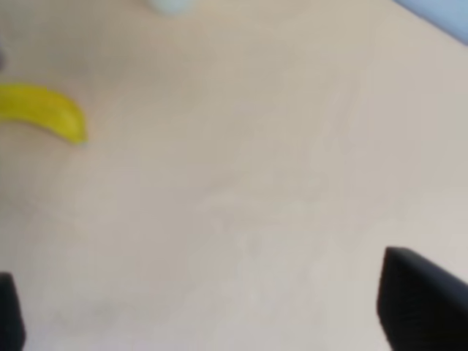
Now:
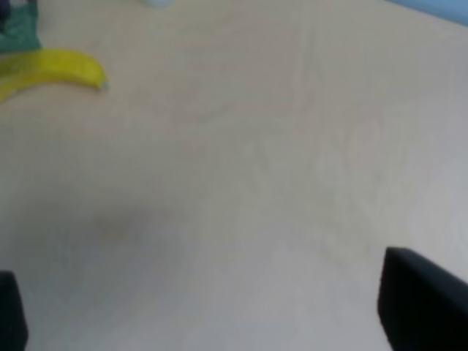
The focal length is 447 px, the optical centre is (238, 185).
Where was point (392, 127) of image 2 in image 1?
[411, 238]
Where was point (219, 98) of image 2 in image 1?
[221, 173]
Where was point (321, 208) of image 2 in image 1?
[309, 331]
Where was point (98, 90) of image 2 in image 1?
[78, 144]
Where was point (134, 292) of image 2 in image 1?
out of view
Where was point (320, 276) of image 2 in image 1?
out of view
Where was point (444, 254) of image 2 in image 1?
out of view
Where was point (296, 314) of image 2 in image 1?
out of view
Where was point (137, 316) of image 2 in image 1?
out of view
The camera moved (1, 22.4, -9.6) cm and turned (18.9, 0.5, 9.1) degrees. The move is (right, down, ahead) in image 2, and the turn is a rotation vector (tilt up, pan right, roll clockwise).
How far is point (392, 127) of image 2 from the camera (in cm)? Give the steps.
Match in image 1: (411, 238)
Lens distortion: small
Corrected for the turn = (411, 238) rotated by (-18.9, -0.5, -9.1) degrees = (441, 367)
Disparity in y = 367 - 127 = 240 px
Pixels from centre = 367 - 185 = 182 px
Depth = (focal length * move down - pixels from centre * move ahead) / disparity = (447 * 22.4 - 182 * (-9.6)) / 240 = (10012.8 - (-1747.2)) / 240 = 11760 / 240 = 49.0 cm
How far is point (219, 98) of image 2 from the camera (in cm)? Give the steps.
Match in image 1: (221, 173)
Lens distortion: small
Corrected for the turn = (221, 173) rotated by (-18.9, -0.5, -9.1) degrees = (227, 328)
Disparity in y = 328 - 98 = 230 px
Pixels from centre = 328 - 185 = 143 px
Depth = (focal length * move down - pixels from centre * move ahead) / disparity = (447 * 22.4 - 143 * (-9.6)) / 230 = (10012.8 - (-1372.8)) / 230 = 11385.6 / 230 = 49.5 cm
